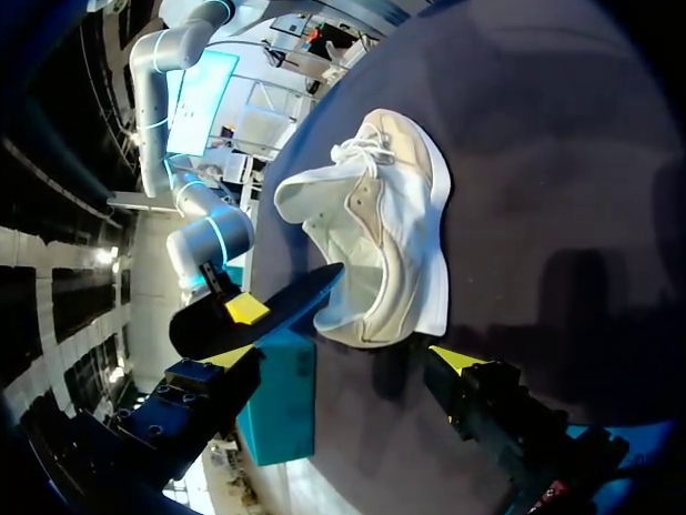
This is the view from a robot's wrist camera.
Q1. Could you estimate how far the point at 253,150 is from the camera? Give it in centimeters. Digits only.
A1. 350

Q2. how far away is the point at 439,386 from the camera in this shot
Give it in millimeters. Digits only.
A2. 83

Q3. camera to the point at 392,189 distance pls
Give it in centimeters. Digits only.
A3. 20

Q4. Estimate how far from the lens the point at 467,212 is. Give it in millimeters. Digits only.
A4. 206

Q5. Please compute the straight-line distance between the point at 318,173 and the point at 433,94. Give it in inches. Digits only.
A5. 9

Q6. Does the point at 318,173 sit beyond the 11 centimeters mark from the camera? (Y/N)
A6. Y

